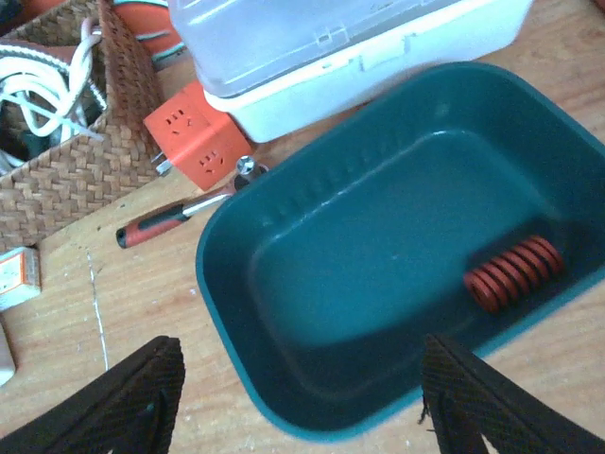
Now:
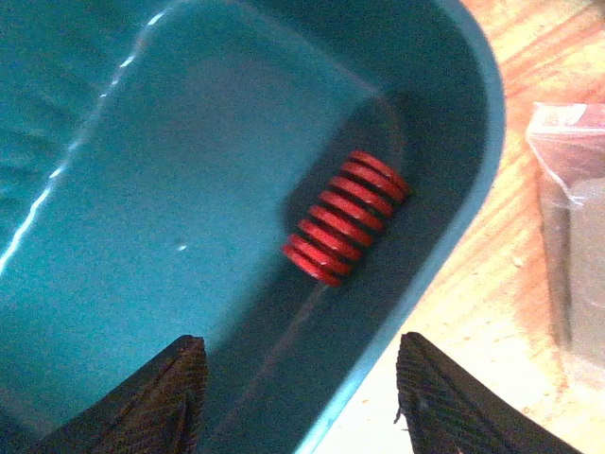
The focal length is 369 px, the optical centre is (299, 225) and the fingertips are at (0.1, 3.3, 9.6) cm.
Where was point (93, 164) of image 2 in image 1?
[362, 195]
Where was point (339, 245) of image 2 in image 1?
[508, 282]
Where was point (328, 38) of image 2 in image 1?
[536, 174]
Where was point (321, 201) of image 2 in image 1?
[501, 256]
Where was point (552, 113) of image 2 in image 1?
out of view
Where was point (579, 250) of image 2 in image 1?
out of view
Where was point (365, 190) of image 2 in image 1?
[535, 257]
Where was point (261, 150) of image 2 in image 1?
[468, 218]
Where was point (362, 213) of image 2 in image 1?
[529, 269]
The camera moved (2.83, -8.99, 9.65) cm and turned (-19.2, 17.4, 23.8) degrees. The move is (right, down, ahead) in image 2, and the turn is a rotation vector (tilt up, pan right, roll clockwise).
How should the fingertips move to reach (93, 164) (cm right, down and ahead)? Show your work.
Match in image 1: (362, 195)
Lens distortion: small
Corrected for the turn = (362, 195) rotated by (19.2, -17.4, -23.8) degrees = (205, 63)
Parallax in x = 205 - 93 = 112 px
Pixels from centre = 205 - 299 = -94 px
Depth = (focal length * move right - pixels from centre * move ahead) / parallax = (369 * 2.83 - (-94) * 9.65) / 112 = (1044.27 - (-907.1)) / 112 = 1951.37 / 112 = 17.4 cm
Right of the camera = (x - centre x) * depth / focal length = (93 - 299) * 17.4 / 369 = -9.7 cm
Down from the camera = (y - centre y) * depth / focal length = (164 - 225) * 17.4 / 369 = -2.9 cm
From the fingertips = (right, down, depth) - fingertips = (-9.7, -2.9, 17.4) - (0.1, 3.3, 9.6) = (-9.8, -6.2, 7.8) cm
Is that point where the fingertips would close? no
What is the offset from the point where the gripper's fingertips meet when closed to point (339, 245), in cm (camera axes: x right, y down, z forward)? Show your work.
Match in image 1: (508, 282)
Lens distortion: small
Corrected for the turn = (508, 282) rotated by (19.2, -17.4, -23.8) degrees = (365, 99)
Parallax in y = 99 - 245 = -146 px
Pixels from centre = 99 - 225 = -126 px
Depth = (focal length * move down - pixels from centre * move ahead) / parallax = (369 * (-8.99) - (-126) * 9.65) / (-146) = (-3317.31 - (-1215.9)) / (-146) = -2101.41 / (-146) = 14.4 cm
Right of the camera = (x - centre x) * depth / focal length = (339 - 299) * 14.4 / 369 = 1.6 cm
Down from the camera = (y - centre y) * depth / focal length = (245 - 225) * 14.4 / 369 = 0.8 cm
From the fingertips = (right, down, depth) - fingertips = (1.6, 0.8, 14.4) - (0.1, 3.3, 9.6) = (1.5, -2.5, 4.8) cm
Is that point where the fingertips would close? no
